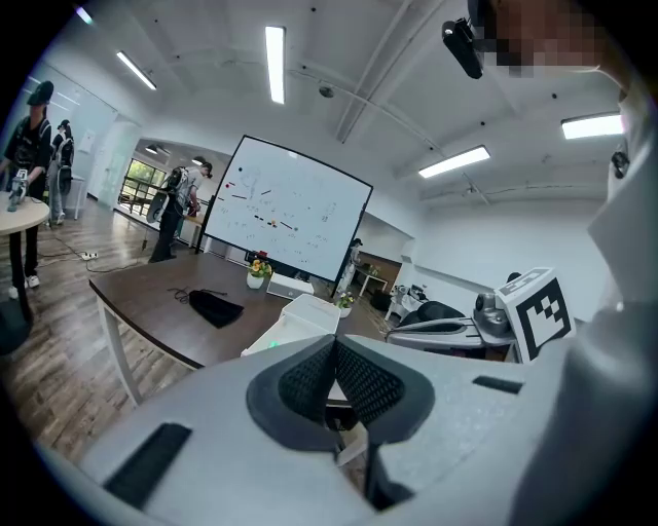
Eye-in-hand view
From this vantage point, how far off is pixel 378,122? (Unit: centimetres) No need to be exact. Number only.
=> 220
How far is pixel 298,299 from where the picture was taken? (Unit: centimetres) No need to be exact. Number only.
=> 65
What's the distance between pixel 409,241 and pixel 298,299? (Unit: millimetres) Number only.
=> 4180
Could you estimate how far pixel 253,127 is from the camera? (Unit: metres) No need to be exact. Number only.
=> 2.53
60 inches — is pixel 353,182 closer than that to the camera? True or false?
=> true
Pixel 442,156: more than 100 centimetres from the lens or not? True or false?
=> true
